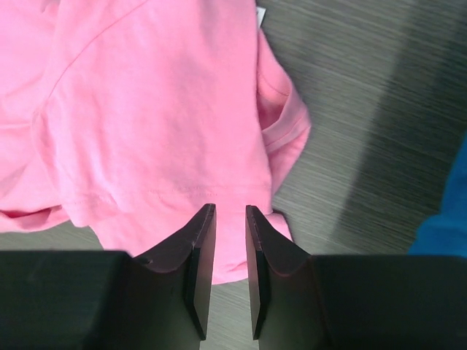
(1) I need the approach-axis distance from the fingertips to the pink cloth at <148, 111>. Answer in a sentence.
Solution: The pink cloth at <148, 111> lies ahead of the gripper tips, along the gripper axis, by 9.9cm.
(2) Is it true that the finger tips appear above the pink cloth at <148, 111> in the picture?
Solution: No.
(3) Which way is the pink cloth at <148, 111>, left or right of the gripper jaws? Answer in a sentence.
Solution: Horizontally, the pink cloth at <148, 111> is offset from the gripper to the left.
